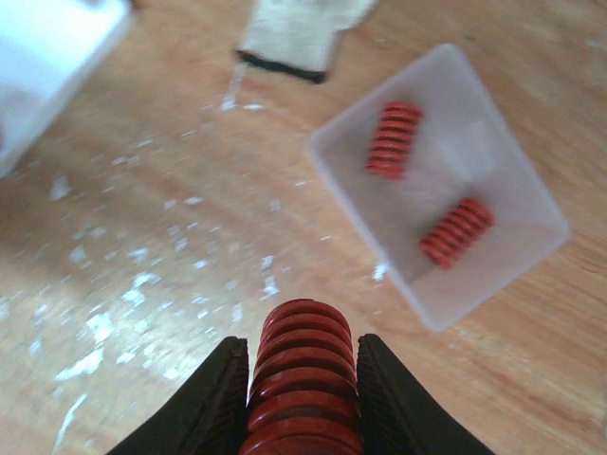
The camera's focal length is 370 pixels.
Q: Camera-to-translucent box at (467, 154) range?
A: approx. 283 mm
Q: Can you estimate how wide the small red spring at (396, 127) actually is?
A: approx. 28 mm
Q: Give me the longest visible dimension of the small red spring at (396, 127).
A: approx. 54 mm
